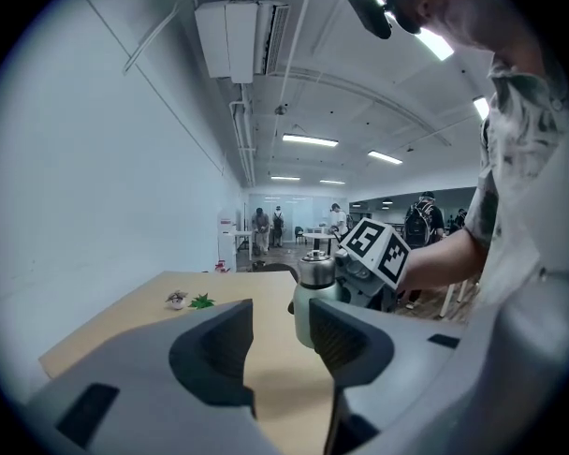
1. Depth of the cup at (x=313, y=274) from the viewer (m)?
Roughly 0.167 metres
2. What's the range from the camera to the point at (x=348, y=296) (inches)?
Roughly 7.2 inches
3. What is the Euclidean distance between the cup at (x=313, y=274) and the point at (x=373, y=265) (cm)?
Roughly 7.3 centimetres
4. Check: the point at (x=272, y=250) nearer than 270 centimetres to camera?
No
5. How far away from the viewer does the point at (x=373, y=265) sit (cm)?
Roughly 14.4 centimetres
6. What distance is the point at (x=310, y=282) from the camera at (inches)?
Roughly 6.7 inches
